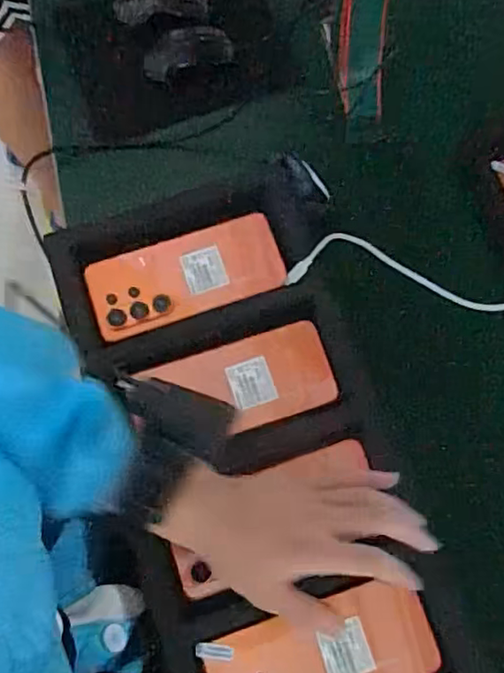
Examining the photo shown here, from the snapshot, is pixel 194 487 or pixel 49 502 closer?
pixel 49 502

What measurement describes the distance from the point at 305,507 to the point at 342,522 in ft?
0.09

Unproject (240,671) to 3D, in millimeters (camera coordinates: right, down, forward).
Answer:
(-8, 249, 424)

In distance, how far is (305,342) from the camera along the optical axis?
3.555 feet

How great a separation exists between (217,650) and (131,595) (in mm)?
80

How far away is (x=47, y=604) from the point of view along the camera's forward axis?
1.014 ft

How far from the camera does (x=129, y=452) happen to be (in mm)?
371

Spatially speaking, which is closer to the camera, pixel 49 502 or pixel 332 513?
pixel 49 502

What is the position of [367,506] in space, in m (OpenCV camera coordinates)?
(0.078, 0.115, 0.385)

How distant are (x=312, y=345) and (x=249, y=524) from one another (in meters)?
0.72

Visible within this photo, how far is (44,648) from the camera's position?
298 mm

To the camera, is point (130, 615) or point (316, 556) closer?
point (316, 556)

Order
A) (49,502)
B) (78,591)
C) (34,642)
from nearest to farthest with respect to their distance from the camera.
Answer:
(34,642) → (49,502) → (78,591)

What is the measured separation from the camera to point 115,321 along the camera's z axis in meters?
0.52

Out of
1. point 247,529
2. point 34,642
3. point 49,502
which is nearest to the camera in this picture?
point 34,642

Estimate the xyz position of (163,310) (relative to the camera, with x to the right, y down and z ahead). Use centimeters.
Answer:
(-7.5, -2.1, 52.7)

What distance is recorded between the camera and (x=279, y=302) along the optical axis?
1.707ft

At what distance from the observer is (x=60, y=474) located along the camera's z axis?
344mm

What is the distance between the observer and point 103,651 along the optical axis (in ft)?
1.35

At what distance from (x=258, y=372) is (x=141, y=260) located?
0.15 metres

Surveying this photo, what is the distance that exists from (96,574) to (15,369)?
0.19 meters

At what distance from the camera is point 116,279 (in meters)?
0.54

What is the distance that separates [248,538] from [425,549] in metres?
0.12
